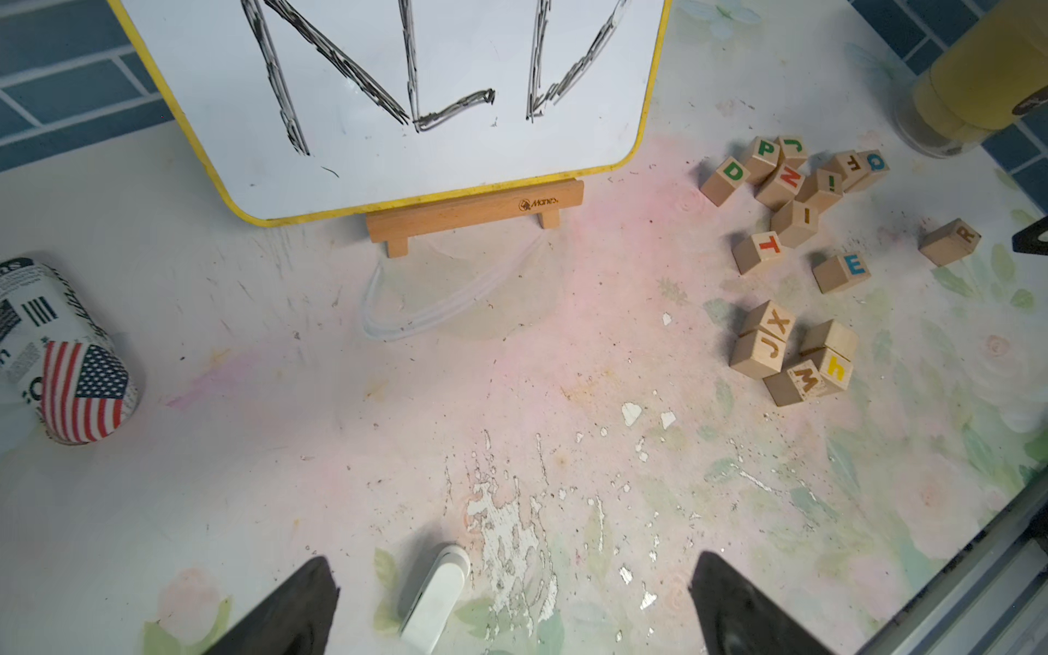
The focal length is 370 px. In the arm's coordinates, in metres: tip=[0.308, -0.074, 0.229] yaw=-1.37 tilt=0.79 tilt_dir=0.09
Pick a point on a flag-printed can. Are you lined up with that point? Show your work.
Flag-printed can: pixel (78, 362)
Spot straight below the gripper: (483, 503)
Error right in the picture: about -0.298 m
Error up in the picture: about 0.095 m
Picture right, in the arm's axes = (cos(yaw), sin(yaw)) = (cos(-1.37), sin(-1.37)) = (0.199, -0.980)
Picture up, in the arm's axes = (-sin(yaw), cos(yaw)) = (0.980, 0.199)
Move = error right * picture right + error up * picture up = -0.298 * (0.199, -0.980) + 0.095 * (0.980, 0.199) = (0.034, 0.311) m
New position = tip + move = (0.308, -0.074) + (0.034, 0.311) = (0.342, 0.237) m
Length of the move = sqrt(0.034^2 + 0.311^2) = 0.313 m
Lined up (within 0.02 m)? 0.313 >= 0.02, so no
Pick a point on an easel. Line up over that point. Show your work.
Easel: pixel (543, 198)
Spot straight below the gripper: (483, 503)
Error right in the picture: about 0.046 m
Error up in the picture: about 0.238 m
Picture right, in the arm's axes = (cos(yaw), sin(yaw)) = (cos(-1.37), sin(-1.37)) = (0.199, -0.980)
Picture up, in the arm's axes = (-sin(yaw), cos(yaw)) = (0.980, 0.199)
Move = error right * picture right + error up * picture up = 0.046 * (0.199, -0.980) + 0.238 * (0.980, 0.199) = (0.242, 0.002) m
New position = tip + move = (0.308, -0.074) + (0.242, 0.002) = (0.550, -0.072) m
Length of the move = sqrt(0.242^2 + 0.002^2) = 0.242 m
Already lined up (within 0.02 m)? 0.242 >= 0.02, so no
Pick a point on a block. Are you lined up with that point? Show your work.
Block: pixel (842, 271)
Spot straight below the gripper: (483, 503)
Error right in the picture: about 0.355 m
Error up in the picture: about 0.202 m
Picture right, in the arm's axes = (cos(yaw), sin(yaw)) = (cos(-1.37), sin(-1.37)) = (0.199, -0.980)
Picture up, in the arm's axes = (-sin(yaw), cos(yaw)) = (0.980, 0.199)
Move = error right * picture right + error up * picture up = 0.355 * (0.199, -0.980) + 0.202 * (0.980, 0.199) = (0.269, -0.308) m
New position = tip + move = (0.308, -0.074) + (0.269, -0.308) = (0.577, -0.382) m
Length of the move = sqrt(0.269^2 + (-0.308)^2) = 0.409 m
Lined up (within 0.02 m)? 0.409 >= 0.02, so no
